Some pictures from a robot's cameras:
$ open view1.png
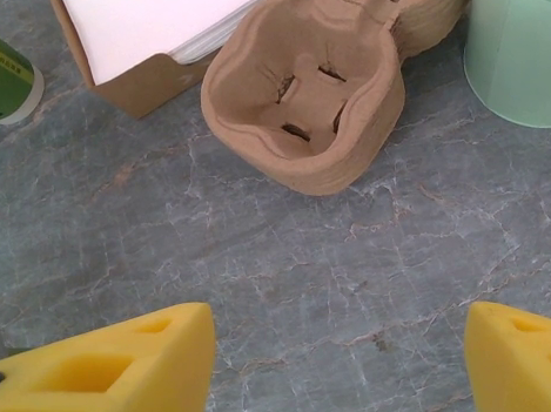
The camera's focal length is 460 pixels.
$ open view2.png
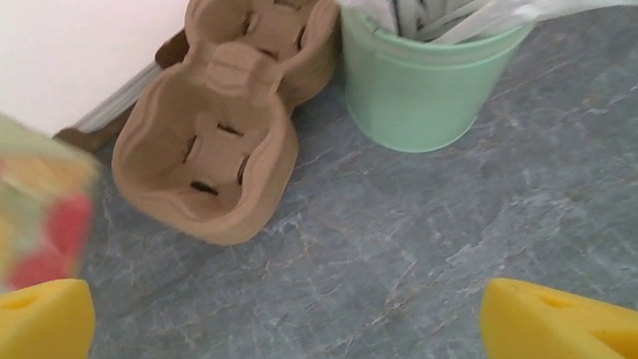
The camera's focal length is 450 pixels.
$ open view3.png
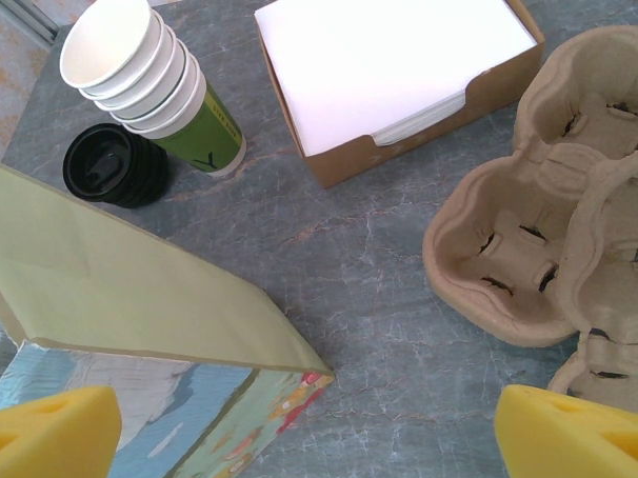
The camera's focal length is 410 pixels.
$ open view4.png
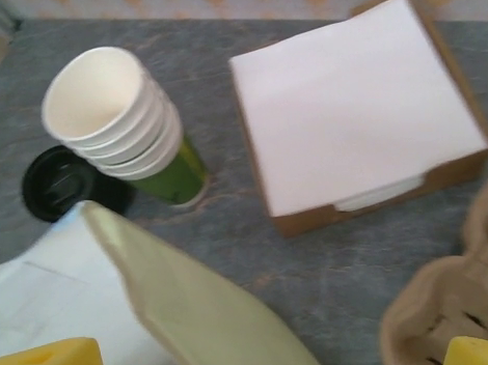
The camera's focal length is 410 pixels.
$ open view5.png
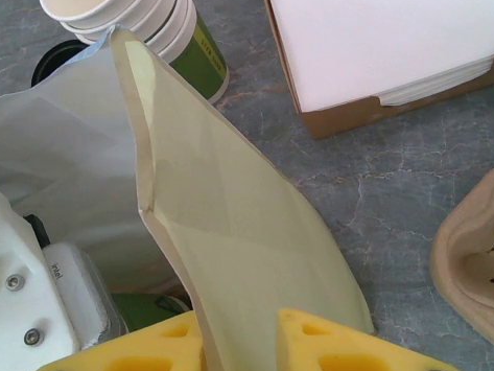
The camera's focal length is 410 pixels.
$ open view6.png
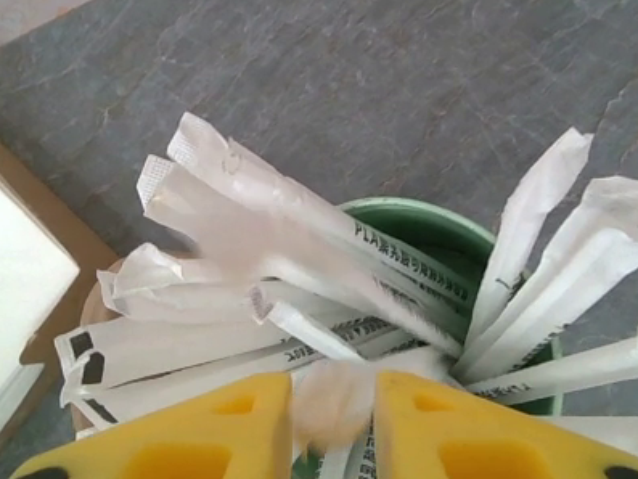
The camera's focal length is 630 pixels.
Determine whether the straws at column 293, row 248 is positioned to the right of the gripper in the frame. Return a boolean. false
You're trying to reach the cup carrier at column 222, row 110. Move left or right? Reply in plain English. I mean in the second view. From what I can see, left.
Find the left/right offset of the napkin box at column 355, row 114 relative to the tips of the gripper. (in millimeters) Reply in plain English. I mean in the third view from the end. Just about 82 mm to the right.
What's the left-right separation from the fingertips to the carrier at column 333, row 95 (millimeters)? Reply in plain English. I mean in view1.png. Something like 3 mm to the left.
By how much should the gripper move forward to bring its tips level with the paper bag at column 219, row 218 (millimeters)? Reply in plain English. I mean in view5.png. I'd say 25 mm.
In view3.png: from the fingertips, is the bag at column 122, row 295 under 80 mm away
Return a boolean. false
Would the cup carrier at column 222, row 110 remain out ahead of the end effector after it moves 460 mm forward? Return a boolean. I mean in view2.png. false
